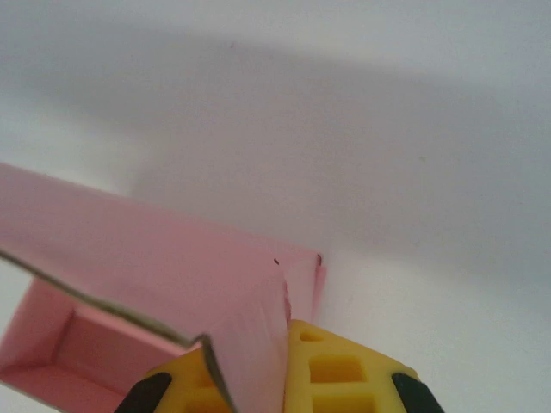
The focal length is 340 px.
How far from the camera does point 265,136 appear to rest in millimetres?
235

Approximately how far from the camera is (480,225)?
7.90 inches

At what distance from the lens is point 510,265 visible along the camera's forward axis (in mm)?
193

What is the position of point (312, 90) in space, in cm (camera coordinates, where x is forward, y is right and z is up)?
(23.8, 2.5, 8.2)

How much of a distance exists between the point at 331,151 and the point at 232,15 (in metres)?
0.140

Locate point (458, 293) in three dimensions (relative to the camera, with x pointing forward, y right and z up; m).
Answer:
(0.194, 0.105, -0.051)

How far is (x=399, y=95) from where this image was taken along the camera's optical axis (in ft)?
0.747

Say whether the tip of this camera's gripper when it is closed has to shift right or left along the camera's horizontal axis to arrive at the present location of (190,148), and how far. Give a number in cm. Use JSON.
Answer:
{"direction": "left", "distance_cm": 6.3}

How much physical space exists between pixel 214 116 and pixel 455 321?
0.670 feet

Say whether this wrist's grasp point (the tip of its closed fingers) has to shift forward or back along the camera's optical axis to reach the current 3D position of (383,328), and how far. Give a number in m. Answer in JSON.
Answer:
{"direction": "forward", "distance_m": 0.101}

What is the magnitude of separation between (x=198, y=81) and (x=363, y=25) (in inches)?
5.08

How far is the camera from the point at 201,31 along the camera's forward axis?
264mm

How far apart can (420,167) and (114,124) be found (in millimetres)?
222

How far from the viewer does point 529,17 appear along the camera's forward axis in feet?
0.747

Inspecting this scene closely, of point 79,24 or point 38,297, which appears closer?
point 38,297

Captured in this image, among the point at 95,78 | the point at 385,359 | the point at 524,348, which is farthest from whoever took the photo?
the point at 95,78

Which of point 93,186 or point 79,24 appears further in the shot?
point 79,24

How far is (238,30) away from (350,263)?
0.195m

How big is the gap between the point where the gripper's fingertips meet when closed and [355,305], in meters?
0.118

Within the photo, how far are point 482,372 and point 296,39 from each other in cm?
24.7

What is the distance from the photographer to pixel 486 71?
8.77 inches

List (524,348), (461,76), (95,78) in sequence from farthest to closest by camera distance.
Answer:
1. (95,78)
2. (461,76)
3. (524,348)

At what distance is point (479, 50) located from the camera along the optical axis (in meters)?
0.227

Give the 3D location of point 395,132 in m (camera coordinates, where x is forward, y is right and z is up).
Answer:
(0.222, 0.078, 0.049)

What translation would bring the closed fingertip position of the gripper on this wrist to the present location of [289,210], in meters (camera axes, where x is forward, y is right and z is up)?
(0.126, 0.007, 0.033)

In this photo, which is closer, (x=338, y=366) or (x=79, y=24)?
(x=338, y=366)

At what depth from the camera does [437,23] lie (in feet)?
0.776
